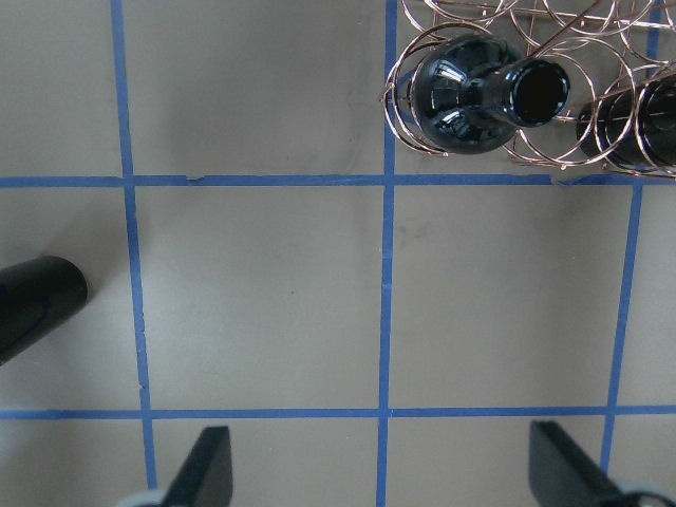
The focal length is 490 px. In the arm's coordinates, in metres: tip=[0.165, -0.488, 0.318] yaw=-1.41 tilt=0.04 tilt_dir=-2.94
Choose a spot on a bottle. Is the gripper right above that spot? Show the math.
Bottle: at (475, 90)
Spot straight below the gripper: (352, 268)
Offset right in the picture ~ 0.060 m
Offset up in the picture ~ 0.129 m
Picture right, in the arm's axes = (cos(yaw), sin(yaw)) = (cos(-1.41), sin(-1.41)) = (0.160, -0.987)
Picture up, in the arm's axes = (-sin(yaw), cos(yaw)) = (0.987, 0.160)
Move = offset right * picture right + offset up * picture up = 0.060 * (0.160, -0.987) + 0.129 * (0.987, 0.160) = (0.137, -0.039) m
Target = tip + move = (0.165, -0.488) + (0.137, -0.039) = (0.302, -0.527) m
Length of the move = sqrt(0.137**2 + (-0.039)**2) = 0.142 m
Lined up (within 0.02 m)? 0.142 >= 0.02, so no
